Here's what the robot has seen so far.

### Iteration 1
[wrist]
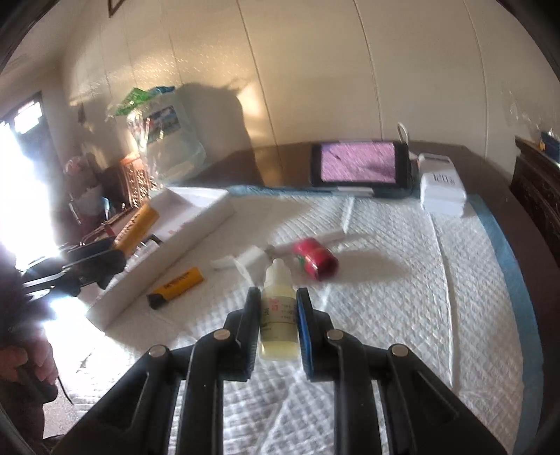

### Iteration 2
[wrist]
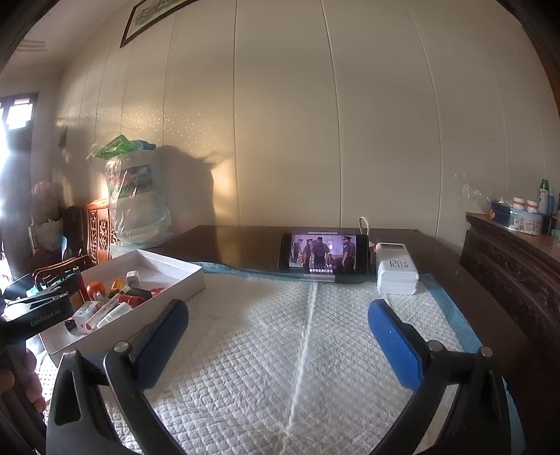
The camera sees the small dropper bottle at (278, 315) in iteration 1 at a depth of 10.2 cm.
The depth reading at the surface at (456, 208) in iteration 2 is 59.3 cm.
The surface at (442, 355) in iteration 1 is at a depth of 10.7 cm.
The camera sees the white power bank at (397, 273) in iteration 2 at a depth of 29.3 cm.
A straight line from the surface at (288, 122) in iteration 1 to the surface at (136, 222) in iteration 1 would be 68.8 cm long.
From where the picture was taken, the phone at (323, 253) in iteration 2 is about 36.5 cm away.
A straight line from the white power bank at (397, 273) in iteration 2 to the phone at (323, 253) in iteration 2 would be 13.0 cm long.
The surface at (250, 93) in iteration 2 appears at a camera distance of 68.6 cm.
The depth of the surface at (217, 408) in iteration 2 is 13.9 cm.
